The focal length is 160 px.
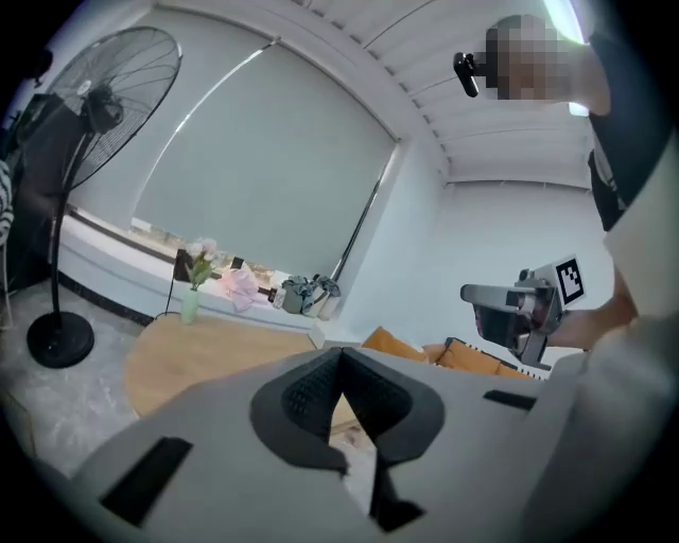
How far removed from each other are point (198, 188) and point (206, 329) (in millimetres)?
913

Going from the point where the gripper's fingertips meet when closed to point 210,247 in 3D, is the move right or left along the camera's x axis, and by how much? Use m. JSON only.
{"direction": "left", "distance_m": 0.407}

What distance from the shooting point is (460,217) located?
1.72 m

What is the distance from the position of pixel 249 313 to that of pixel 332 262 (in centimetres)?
82.9

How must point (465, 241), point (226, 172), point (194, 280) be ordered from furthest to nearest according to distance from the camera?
point (465, 241), point (226, 172), point (194, 280)

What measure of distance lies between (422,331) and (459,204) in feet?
5.68

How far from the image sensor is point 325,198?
1.28 meters

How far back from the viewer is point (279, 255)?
1199 mm

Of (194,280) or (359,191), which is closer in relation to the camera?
(194,280)

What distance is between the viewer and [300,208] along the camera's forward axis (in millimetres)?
1190

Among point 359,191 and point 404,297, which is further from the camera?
point 404,297

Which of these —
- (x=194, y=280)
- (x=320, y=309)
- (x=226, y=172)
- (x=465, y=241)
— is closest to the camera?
(x=194, y=280)

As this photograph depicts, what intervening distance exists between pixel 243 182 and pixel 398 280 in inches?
67.20

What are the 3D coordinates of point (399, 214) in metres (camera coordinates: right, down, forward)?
(0.605, -0.579, 1.509)

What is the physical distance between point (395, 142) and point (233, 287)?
2173 mm

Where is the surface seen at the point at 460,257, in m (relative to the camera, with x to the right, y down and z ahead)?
(1.429, -0.176, 1.621)

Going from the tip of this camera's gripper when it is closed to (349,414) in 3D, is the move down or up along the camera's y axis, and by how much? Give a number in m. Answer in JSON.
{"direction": "down", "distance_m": 0.359}

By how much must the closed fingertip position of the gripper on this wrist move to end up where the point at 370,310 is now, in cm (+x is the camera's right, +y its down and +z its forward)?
(31.5, 33.9, 149.6)

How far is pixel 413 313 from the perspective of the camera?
186.0 centimetres

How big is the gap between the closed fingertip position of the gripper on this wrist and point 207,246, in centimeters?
53.1

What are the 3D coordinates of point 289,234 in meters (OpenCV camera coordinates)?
(-0.389, -0.289, 1.197)

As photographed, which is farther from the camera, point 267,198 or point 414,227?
point 414,227

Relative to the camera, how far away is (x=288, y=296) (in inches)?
44.26

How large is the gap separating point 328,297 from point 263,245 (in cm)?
64.7

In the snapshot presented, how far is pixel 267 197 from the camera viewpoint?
103.2cm

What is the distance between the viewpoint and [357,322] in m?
1.53

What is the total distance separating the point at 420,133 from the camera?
4.456 feet
